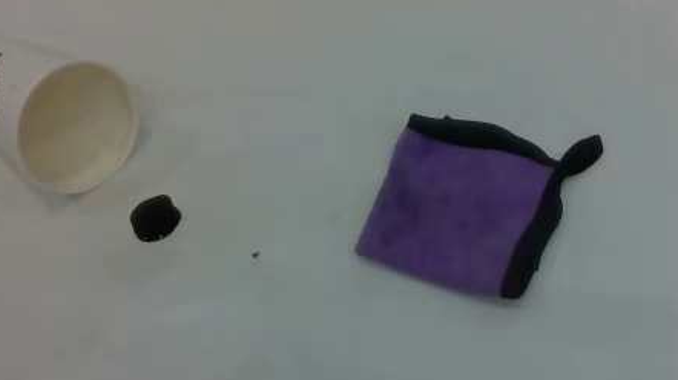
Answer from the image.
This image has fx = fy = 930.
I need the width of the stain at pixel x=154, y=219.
approx. 29 millimeters
